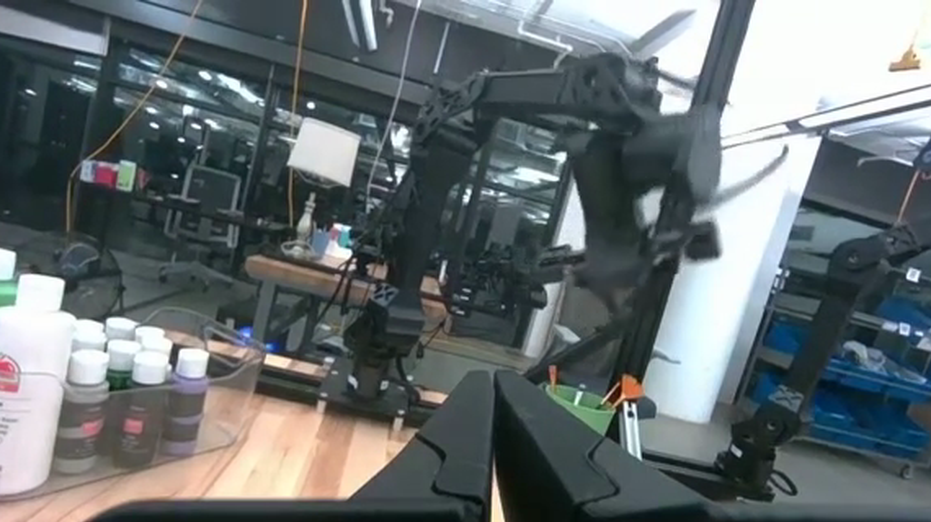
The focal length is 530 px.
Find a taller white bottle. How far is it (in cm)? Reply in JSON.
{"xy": [33, 328], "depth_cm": 37.2}
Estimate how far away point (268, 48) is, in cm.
377.4
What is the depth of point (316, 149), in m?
2.05
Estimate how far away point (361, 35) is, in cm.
368.9
